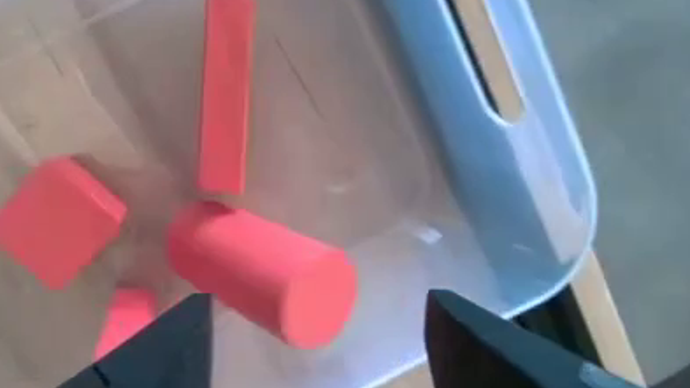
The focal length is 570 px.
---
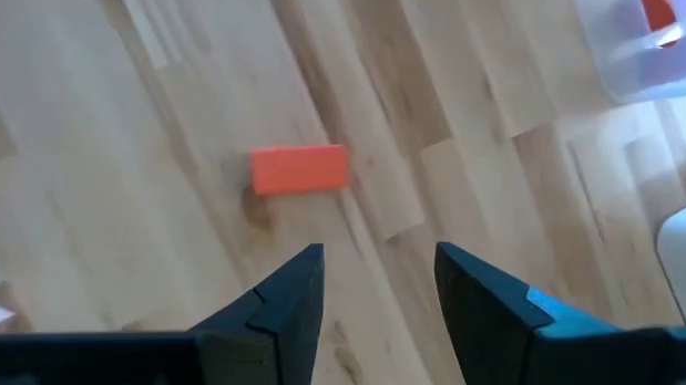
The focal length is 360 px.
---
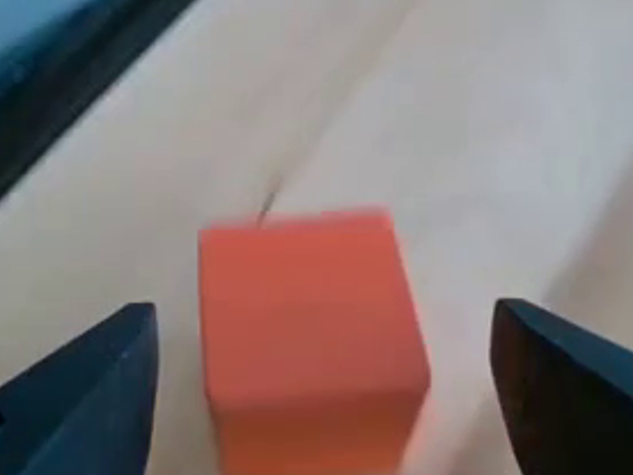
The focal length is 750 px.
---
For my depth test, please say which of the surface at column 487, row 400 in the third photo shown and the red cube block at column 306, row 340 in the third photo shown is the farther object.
the surface at column 487, row 400 in the third photo shown
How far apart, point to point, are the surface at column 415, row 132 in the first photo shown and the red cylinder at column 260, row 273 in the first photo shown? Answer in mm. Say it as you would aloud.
ninety-nine millimetres
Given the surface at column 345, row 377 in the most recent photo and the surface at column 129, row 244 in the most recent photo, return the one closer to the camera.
the surface at column 345, row 377 in the most recent photo
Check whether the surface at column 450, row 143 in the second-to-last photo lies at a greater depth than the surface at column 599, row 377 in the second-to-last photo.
yes
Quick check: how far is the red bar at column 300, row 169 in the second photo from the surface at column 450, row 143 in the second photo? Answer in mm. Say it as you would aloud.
one hundred fifteen millimetres
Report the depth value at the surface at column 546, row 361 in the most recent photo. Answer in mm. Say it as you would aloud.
ninety-one millimetres
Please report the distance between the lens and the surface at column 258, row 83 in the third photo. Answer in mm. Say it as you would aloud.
one hundred seventy-five millimetres
